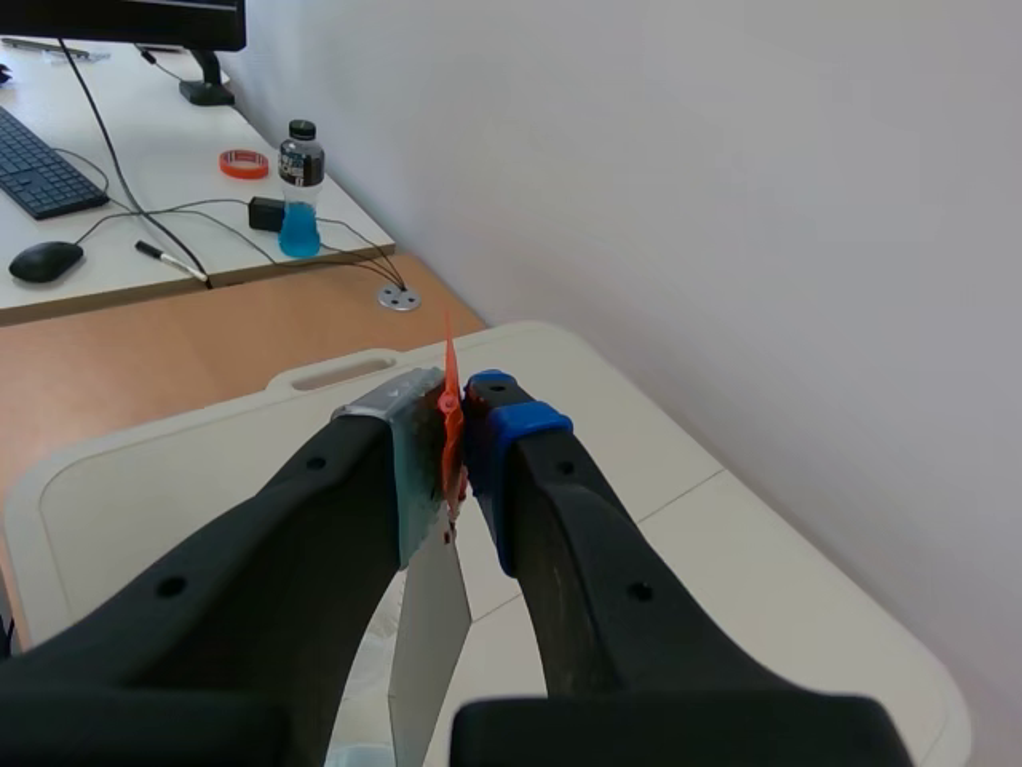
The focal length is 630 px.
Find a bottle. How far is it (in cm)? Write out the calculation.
Location: (304, 158)
Edges: (301, 120), (301, 256)
Size in pixels = 256 − 120 = 136 px
Real size ≈ 22.9 cm
Depth = focal length × real size / size in pixels = 630 × 22.9 / 136 = 106.1 cm
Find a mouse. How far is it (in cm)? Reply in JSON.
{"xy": [40, 262], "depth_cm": 88.3}
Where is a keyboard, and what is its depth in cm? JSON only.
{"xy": [40, 179], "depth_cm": 104.1}
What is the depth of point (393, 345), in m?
0.99
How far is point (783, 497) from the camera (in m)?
0.74
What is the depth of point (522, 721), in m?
0.04
